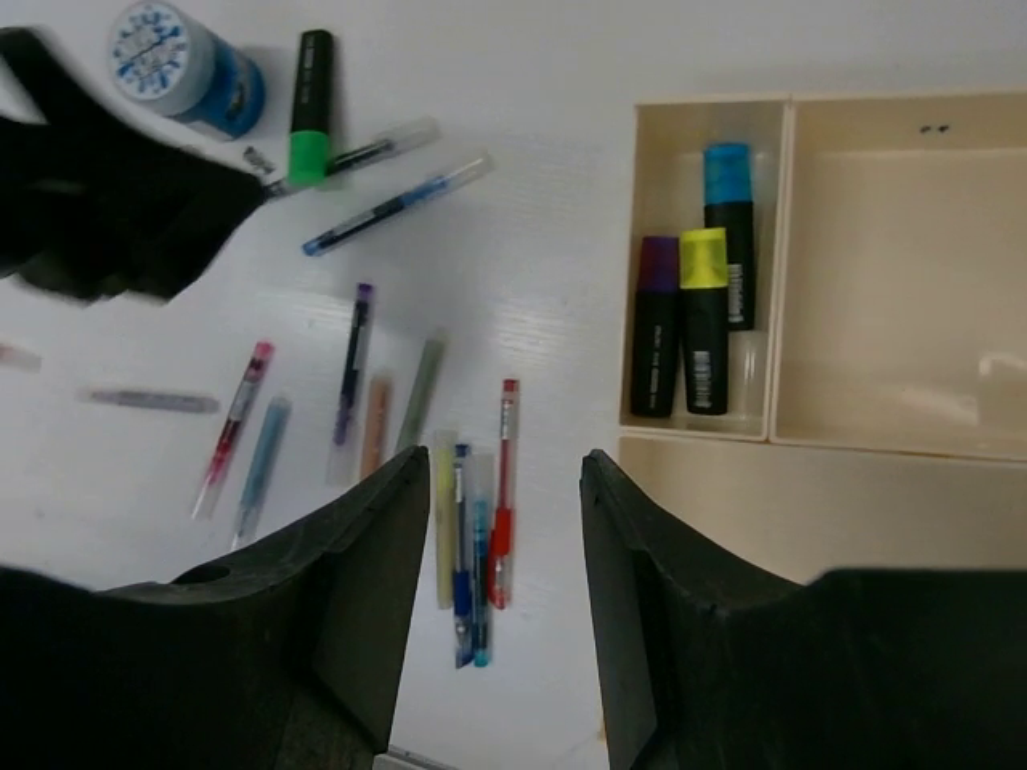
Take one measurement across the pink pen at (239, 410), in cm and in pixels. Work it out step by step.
Actual size: about 14.3 cm
Opposite edges: (200, 517), (266, 341)
Size in pixels = sqrt((266 - 200)^2 + (517 - 341)^2) = 188 px
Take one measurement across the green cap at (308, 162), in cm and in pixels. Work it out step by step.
Actual size: about 3.5 cm
Opposite edges: (307, 185), (311, 132)
Size in pixels = sqrt((311 - 307)^2 + (185 - 132)^2) = 53 px
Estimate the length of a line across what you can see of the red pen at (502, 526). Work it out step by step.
Actual size: about 14.9 cm
Opposite edges: (499, 608), (508, 379)
Size in pixels = sqrt((508 - 499)^2 + (608 - 379)^2) = 229 px
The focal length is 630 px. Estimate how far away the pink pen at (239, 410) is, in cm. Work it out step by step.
Distance from the camera = focal length * actual size / size in pixels = 630 * 14.3 / 188 = 47.9 cm
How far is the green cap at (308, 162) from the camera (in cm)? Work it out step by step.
Distance from the camera = focal length * actual size / size in pixels = 630 * 3.5 / 53 = 41.6 cm
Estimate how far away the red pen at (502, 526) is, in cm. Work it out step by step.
Distance from the camera = focal length * actual size / size in pixels = 630 * 14.9 / 229 = 41.0 cm
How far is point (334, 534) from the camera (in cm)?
9.2
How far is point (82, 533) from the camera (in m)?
0.493
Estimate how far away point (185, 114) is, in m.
0.400
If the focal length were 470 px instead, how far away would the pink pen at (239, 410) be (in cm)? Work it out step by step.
Distance from the camera = focal length * actual size / size in pixels = 470 * 14.3 / 188 = 35.8 cm
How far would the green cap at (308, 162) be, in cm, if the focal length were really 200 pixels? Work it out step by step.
Distance from the camera = focal length * actual size / size in pixels = 200 * 3.5 / 53 = 13.2 cm
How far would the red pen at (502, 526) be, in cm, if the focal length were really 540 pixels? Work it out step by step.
Distance from the camera = focal length * actual size / size in pixels = 540 * 14.9 / 229 = 35.1 cm
